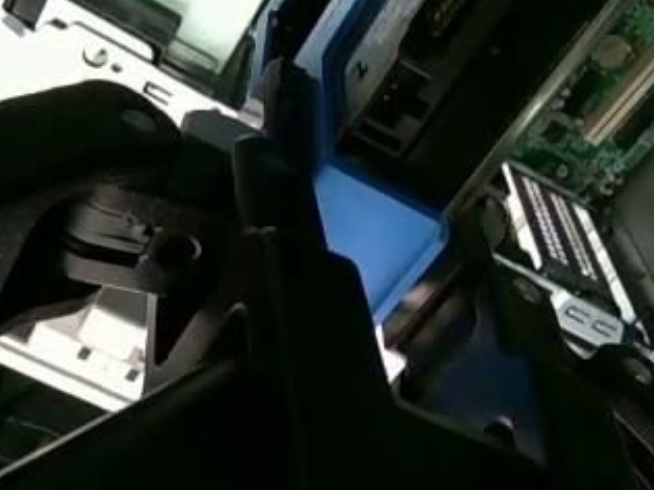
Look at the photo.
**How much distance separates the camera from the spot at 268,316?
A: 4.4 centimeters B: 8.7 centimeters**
B: 8.7 centimeters

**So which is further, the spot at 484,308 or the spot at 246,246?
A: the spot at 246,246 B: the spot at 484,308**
B: the spot at 484,308

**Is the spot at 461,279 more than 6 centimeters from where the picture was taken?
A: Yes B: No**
A: Yes

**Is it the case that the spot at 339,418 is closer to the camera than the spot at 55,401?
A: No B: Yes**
B: Yes

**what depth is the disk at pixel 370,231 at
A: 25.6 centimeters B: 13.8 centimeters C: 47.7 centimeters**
B: 13.8 centimeters

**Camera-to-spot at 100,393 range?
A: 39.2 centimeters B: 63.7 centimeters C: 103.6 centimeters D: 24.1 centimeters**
B: 63.7 centimeters

